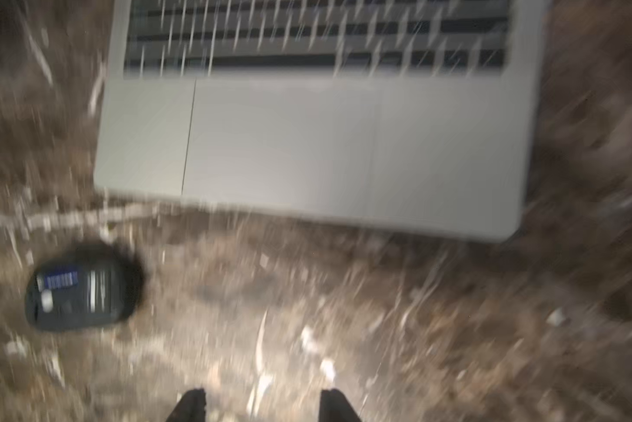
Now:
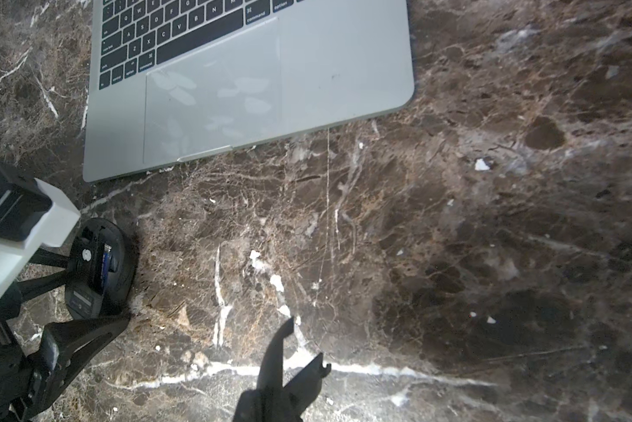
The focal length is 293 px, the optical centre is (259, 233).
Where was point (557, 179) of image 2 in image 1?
[618, 351]
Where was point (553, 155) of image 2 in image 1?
[621, 330]
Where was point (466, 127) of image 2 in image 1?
[551, 276]
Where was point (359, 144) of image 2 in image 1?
[441, 255]
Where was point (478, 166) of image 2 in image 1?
[552, 318]
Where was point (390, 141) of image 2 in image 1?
[475, 263]
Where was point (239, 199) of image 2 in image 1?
[297, 268]
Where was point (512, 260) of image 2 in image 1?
[562, 409]
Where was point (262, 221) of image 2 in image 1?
[321, 301]
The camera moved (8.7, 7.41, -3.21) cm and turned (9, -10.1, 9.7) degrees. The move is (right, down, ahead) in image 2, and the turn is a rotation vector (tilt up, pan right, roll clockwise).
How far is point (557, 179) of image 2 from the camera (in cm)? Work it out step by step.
Same point in image 1: (618, 351)
Lens distortion: small, but non-square pixels can throw off triangulation
Depth by eye ~ 15.1 cm
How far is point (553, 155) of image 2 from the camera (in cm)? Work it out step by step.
Same point in image 1: (621, 330)
Lens distortion: small, but non-square pixels can throw off triangulation
Depth by eye ~ 15.2 cm
